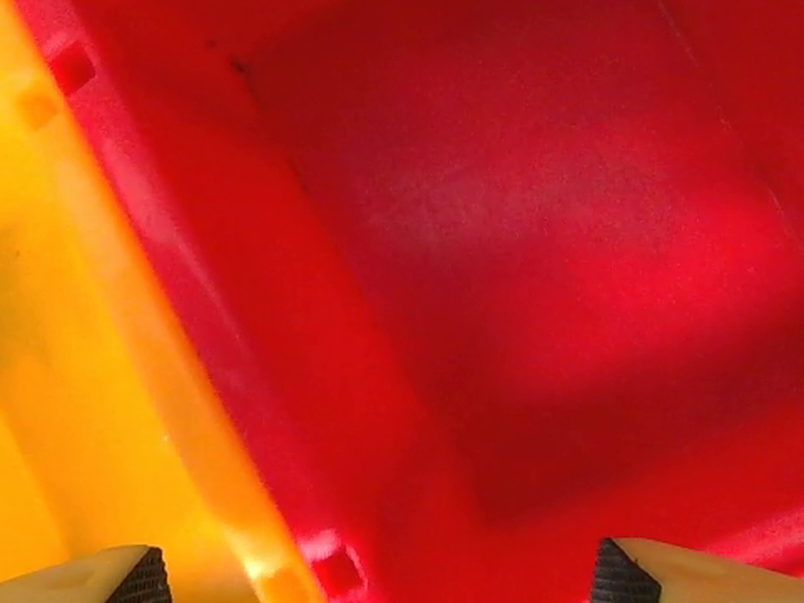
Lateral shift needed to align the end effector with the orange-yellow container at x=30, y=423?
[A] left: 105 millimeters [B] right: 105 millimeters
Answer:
A
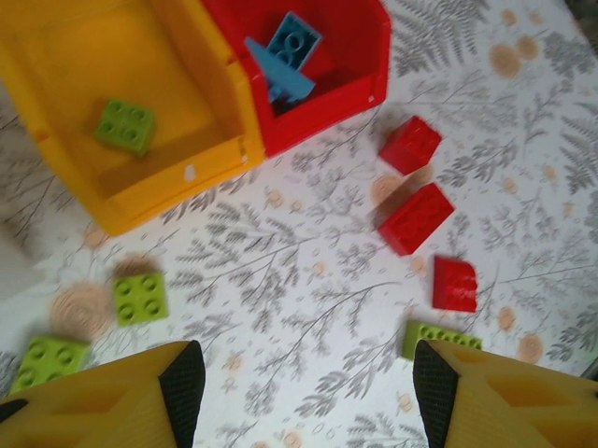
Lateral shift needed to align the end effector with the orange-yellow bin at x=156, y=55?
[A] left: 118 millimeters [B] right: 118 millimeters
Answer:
A
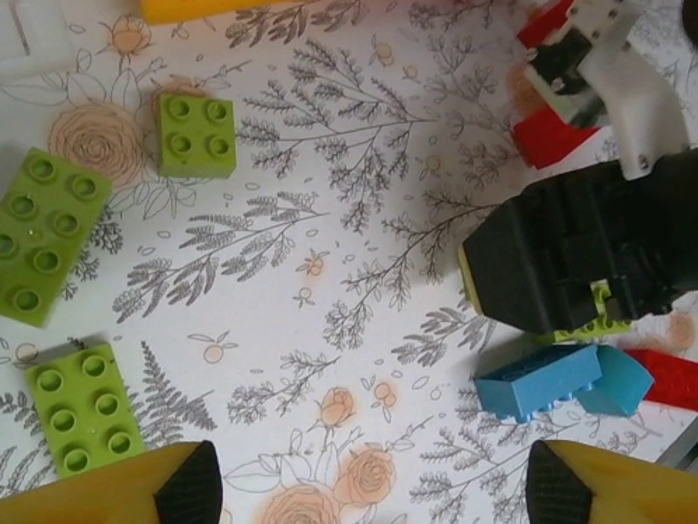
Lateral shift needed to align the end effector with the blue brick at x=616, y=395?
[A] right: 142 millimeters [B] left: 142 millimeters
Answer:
A
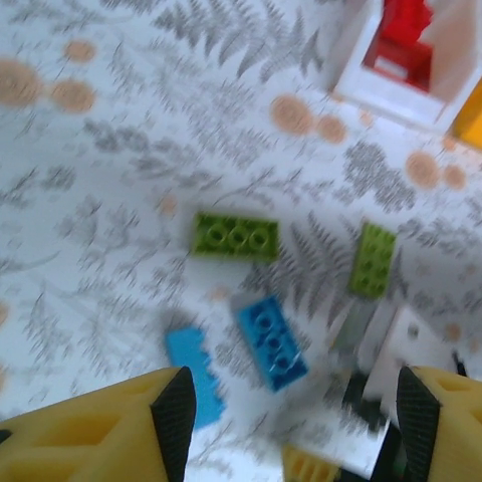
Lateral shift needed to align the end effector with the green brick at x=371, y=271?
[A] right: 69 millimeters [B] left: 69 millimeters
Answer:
A
